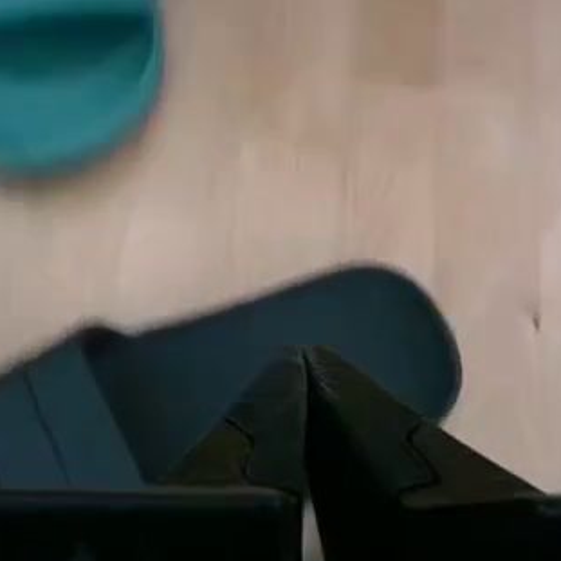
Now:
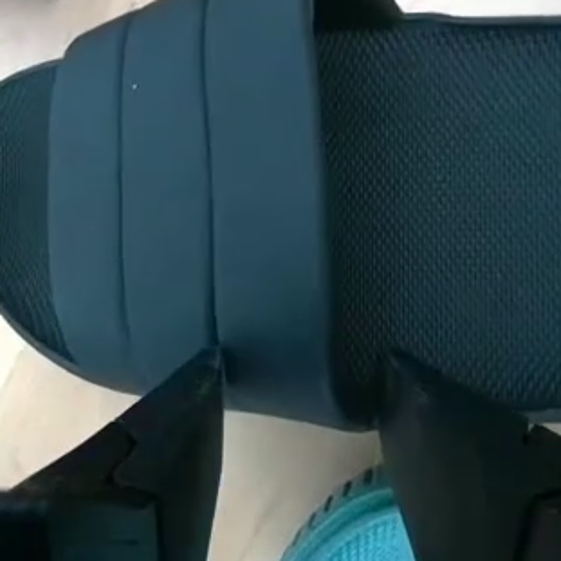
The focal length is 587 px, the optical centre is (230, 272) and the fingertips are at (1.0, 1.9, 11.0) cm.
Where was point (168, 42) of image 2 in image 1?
[10, 403]
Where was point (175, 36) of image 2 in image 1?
[14, 400]
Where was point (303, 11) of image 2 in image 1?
[85, 362]
